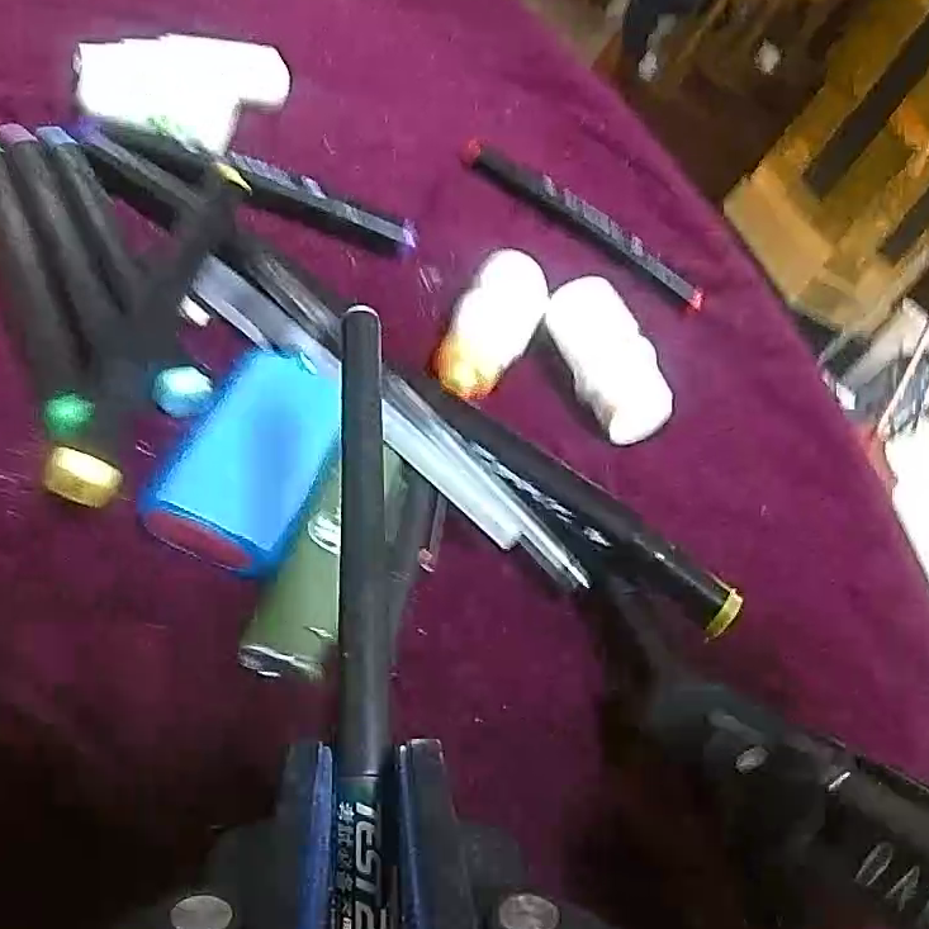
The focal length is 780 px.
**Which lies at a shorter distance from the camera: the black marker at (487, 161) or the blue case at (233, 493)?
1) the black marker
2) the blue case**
2

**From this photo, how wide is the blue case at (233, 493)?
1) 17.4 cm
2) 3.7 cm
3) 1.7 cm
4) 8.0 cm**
2

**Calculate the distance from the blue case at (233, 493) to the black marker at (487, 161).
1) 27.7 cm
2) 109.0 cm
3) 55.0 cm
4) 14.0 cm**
1

